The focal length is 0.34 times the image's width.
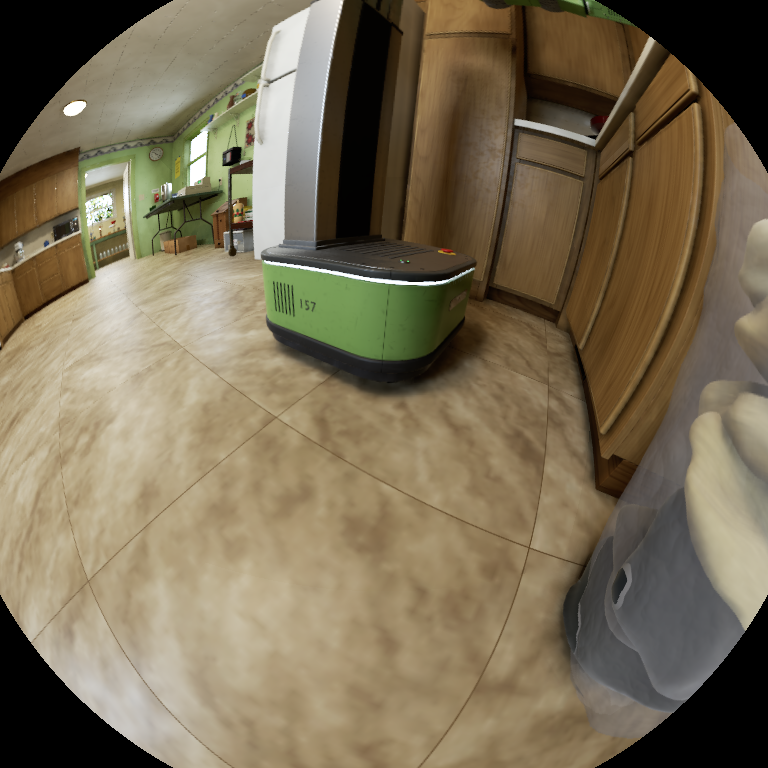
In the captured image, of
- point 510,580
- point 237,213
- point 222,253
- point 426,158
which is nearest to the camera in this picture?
point 510,580

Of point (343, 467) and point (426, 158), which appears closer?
point (343, 467)

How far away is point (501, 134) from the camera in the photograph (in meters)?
0.65

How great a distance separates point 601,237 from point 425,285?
0.68 m

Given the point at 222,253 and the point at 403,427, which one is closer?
the point at 403,427

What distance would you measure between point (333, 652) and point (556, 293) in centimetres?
130.4

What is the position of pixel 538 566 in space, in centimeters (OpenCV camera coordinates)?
(21.3, 25.1, 25.9)

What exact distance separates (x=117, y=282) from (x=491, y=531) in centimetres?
333.3

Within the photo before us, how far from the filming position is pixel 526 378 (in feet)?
2.08

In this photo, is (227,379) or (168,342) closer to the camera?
(227,379)

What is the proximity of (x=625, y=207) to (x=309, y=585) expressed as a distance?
97.0 centimetres

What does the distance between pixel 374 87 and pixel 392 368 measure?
717 millimetres

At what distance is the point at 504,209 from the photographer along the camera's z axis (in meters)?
0.88

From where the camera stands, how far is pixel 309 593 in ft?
0.75

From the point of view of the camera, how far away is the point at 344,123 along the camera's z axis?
37.0cm

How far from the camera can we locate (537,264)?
920mm

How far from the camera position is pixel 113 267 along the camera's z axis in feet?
9.44

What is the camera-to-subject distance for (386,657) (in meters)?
0.17

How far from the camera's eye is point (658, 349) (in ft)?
0.75

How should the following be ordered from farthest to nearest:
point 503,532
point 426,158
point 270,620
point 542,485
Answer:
point 426,158
point 542,485
point 503,532
point 270,620

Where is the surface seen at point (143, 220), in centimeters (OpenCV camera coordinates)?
(-444.6, -302.2, 272.8)

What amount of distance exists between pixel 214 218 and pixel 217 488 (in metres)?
3.25

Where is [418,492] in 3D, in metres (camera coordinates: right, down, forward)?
(0.050, 0.158, 0.360)
